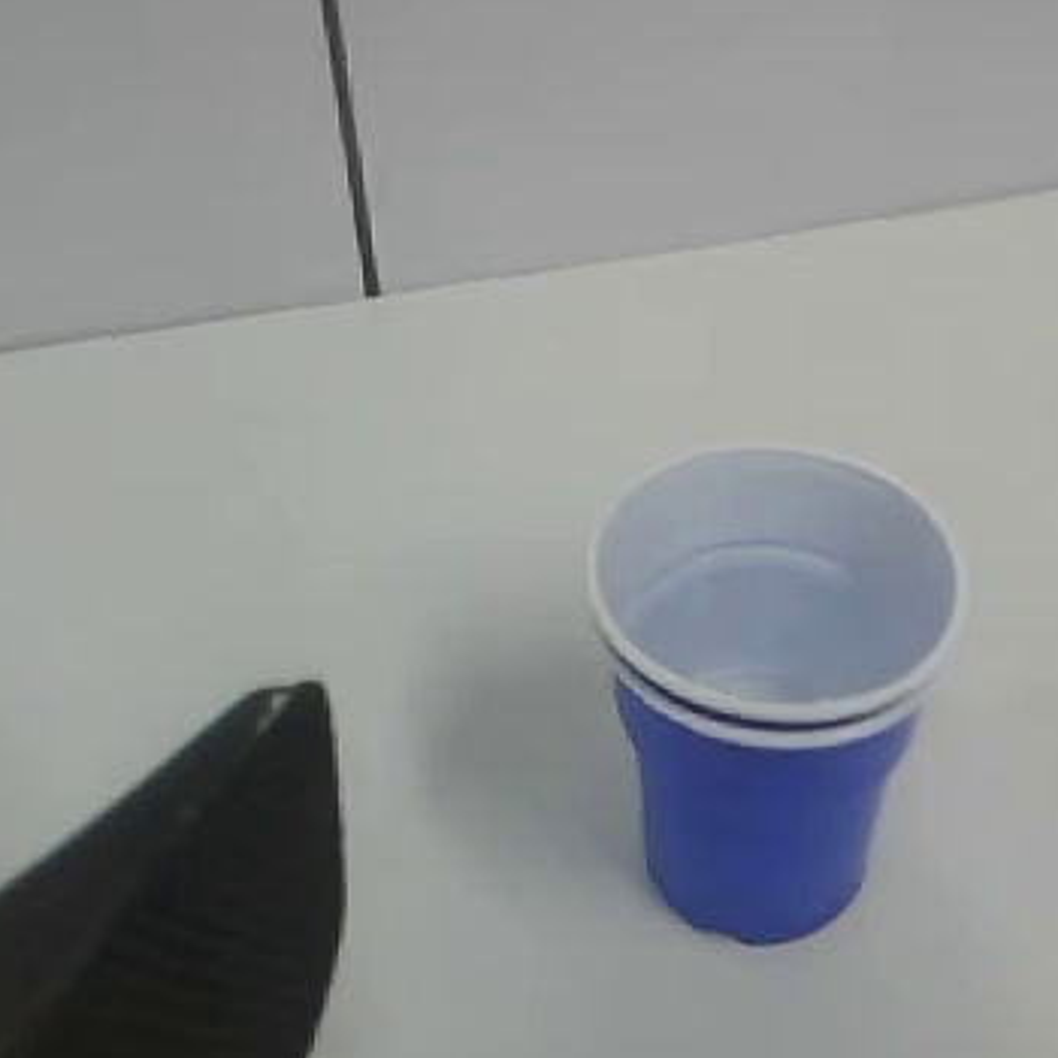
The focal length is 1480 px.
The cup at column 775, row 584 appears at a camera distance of thirty-one centimetres.
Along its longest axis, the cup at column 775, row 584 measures ten centimetres.
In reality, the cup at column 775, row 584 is six centimetres wide.
